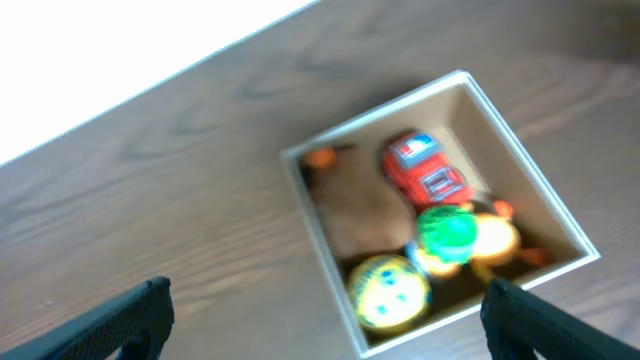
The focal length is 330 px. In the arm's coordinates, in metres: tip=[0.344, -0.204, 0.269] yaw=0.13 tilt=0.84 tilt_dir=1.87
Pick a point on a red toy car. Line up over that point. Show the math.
Red toy car: at (421, 173)
Going straight down, the gripper lands at: (360, 302)
Error right in the picture: about 0.058 m
Error up in the picture: about 0.115 m
Picture right, in the arm's axes = (cos(yaw), sin(yaw)) = (cos(0.13), sin(0.13)) = (0.992, 0.130)
Picture up, in the arm's axes = (-sin(yaw), cos(yaw)) = (-0.130, 0.992)
Move = error right * picture right + error up * picture up = 0.058 * (0.992, 0.130) + 0.115 * (-0.130, 0.992) = (0.043, 0.122) m
New position = tip + move = (0.344, -0.204) + (0.043, 0.122) = (0.387, -0.082) m
Distance to move = sqrt(0.043^2 + 0.122^2) = 0.129 m
Lined up before moving (within 0.02 m)? 0.129 >= 0.02, so no
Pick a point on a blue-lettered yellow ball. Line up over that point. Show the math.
Blue-lettered yellow ball: at (387, 286)
Going straight down, the gripper lands at: (360, 302)
Error right in the picture: about 0.022 m
Error up in the picture: about 0.012 m
Picture right, in the arm's axes = (cos(yaw), sin(yaw)) = (cos(0.13), sin(0.13)) = (0.992, 0.130)
Picture up, in the arm's axes = (-sin(yaw), cos(yaw)) = (-0.130, 0.992)
Move = error right * picture right + error up * picture up = 0.022 * (0.992, 0.130) + 0.012 * (-0.130, 0.992) = (0.020, 0.015) m
New position = tip + move = (0.344, -0.204) + (0.020, 0.015) = (0.364, -0.189) m
Distance to move = sqrt(0.020^2 + 0.015^2) = 0.025 m
Lined up before moving (within 0.02 m)? 0.025 >= 0.02, so no
